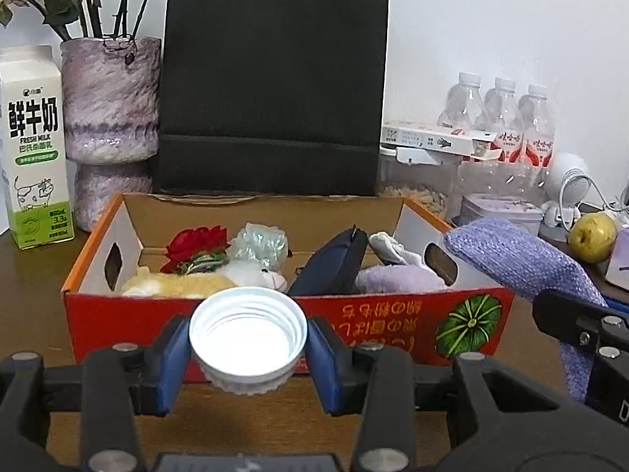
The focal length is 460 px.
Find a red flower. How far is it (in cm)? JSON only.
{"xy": [191, 243], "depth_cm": 34.7}
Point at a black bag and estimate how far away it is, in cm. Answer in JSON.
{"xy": [274, 61], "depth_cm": 49.0}
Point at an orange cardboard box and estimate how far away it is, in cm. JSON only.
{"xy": [436, 327], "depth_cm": 30.4}
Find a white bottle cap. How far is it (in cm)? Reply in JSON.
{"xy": [246, 333], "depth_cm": 15.0}
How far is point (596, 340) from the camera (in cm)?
12.5
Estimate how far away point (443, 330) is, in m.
0.31
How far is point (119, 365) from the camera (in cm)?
9.3
